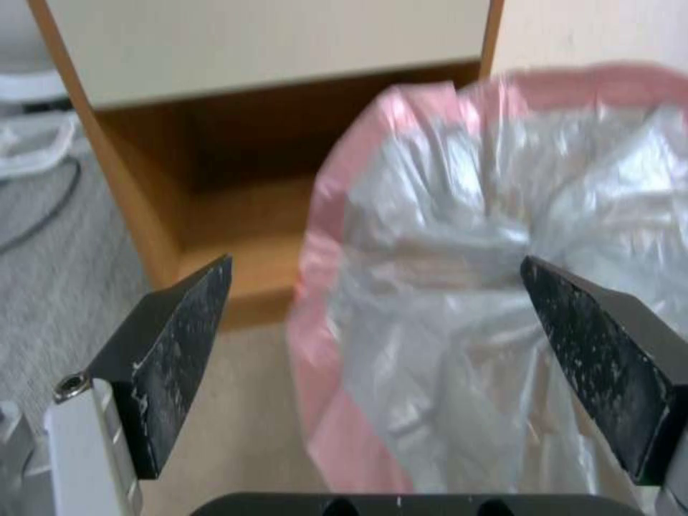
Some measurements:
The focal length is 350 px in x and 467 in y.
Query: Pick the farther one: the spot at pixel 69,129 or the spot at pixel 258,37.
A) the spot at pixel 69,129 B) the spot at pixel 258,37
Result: A)
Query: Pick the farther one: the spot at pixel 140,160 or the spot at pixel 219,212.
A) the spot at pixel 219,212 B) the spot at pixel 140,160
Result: A)
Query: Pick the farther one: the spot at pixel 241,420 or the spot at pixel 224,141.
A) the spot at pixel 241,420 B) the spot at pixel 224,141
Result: B)
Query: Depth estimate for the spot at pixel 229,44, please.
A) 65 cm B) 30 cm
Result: B)
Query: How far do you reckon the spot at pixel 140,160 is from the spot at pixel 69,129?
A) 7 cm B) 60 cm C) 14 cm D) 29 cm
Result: B)
